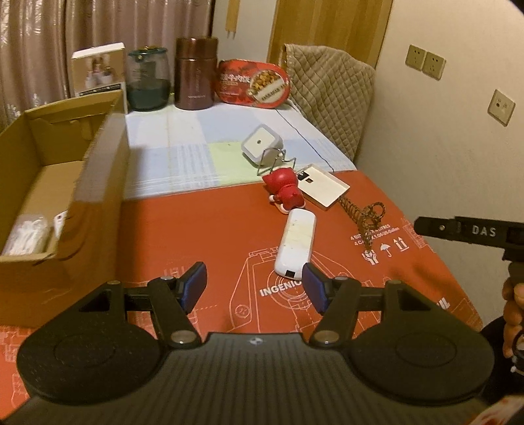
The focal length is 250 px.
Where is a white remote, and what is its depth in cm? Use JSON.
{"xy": [293, 254], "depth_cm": 28.0}
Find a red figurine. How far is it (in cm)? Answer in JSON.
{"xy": [282, 182], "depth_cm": 35.3}
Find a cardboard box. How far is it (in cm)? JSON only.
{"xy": [99, 68], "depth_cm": 40.8}
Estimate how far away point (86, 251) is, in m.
0.16
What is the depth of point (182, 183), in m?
0.37
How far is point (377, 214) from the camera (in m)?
0.38
